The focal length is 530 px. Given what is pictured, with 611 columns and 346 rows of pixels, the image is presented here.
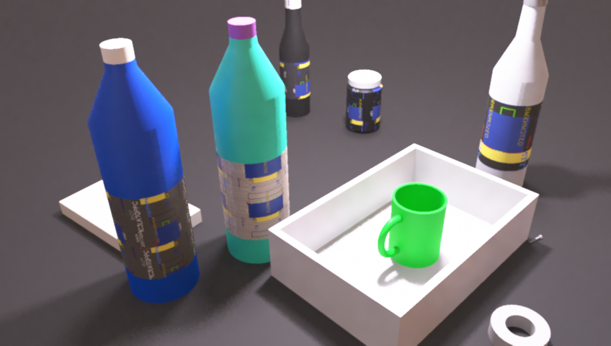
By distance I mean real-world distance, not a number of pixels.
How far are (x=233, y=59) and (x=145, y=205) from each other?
18.6 cm

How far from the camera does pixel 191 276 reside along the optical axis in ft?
2.168

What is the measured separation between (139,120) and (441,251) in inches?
16.83

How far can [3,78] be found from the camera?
1289 mm

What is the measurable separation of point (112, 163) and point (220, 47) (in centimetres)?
97.0

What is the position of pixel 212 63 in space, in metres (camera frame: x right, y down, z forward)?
(-0.237, -0.277, 1.349)

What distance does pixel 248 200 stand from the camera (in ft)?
2.146

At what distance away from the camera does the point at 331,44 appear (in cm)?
146.2

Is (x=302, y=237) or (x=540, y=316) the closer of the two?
(x=540, y=316)

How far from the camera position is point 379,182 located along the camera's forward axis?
30.57 inches

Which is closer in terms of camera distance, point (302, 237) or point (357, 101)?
point (302, 237)

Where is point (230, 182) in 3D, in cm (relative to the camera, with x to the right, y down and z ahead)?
(-9.2, 1.2, 65.0)

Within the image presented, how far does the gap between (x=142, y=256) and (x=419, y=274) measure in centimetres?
34.3

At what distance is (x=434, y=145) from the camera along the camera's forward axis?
3.193ft

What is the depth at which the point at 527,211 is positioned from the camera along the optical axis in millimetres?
696

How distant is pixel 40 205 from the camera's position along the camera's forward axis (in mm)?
830

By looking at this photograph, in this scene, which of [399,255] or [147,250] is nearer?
[147,250]
